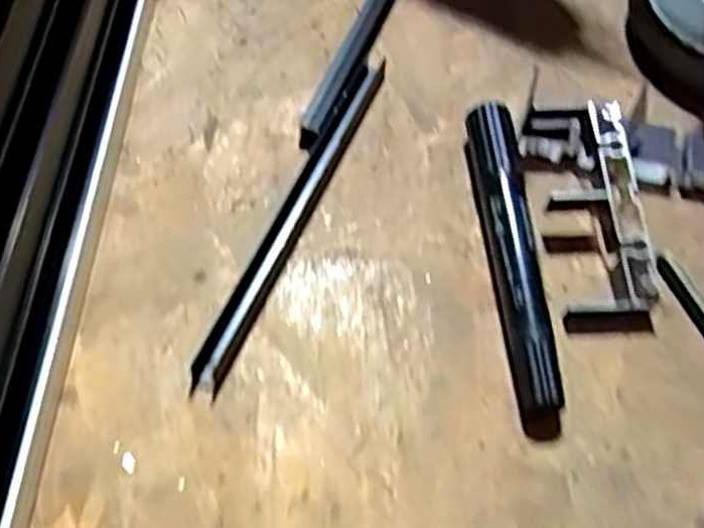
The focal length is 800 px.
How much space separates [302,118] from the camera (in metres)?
0.362

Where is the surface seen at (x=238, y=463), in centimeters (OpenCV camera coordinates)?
(-3.8, 6.7, 27.0)

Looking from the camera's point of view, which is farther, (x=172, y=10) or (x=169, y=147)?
(x=172, y=10)

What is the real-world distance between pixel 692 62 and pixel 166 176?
0.824 ft

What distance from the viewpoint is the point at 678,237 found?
0.337 metres

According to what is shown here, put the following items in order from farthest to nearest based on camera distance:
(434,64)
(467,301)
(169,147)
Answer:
(434,64), (169,147), (467,301)

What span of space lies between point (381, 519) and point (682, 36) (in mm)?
273

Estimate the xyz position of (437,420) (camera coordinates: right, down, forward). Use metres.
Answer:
(0.030, 0.055, 0.283)

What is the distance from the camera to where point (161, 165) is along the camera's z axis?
1.138 ft

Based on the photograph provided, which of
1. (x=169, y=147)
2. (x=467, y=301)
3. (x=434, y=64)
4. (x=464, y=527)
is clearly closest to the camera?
(x=464, y=527)

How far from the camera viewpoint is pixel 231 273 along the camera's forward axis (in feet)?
1.032

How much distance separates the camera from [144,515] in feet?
0.851

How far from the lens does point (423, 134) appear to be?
36.4cm

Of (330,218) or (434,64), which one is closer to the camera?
(330,218)

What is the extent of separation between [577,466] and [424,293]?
8.5 centimetres

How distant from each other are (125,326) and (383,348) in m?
0.097

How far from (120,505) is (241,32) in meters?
0.242

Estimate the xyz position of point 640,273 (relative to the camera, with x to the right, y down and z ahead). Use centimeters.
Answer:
(10.9, 0.4, 30.2)

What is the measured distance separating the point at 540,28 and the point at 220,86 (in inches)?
6.72

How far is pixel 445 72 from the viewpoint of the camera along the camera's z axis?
0.392 meters

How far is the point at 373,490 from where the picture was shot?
0.267 m

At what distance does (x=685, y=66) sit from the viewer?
38.5 cm

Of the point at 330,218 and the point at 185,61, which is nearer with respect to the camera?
the point at 330,218
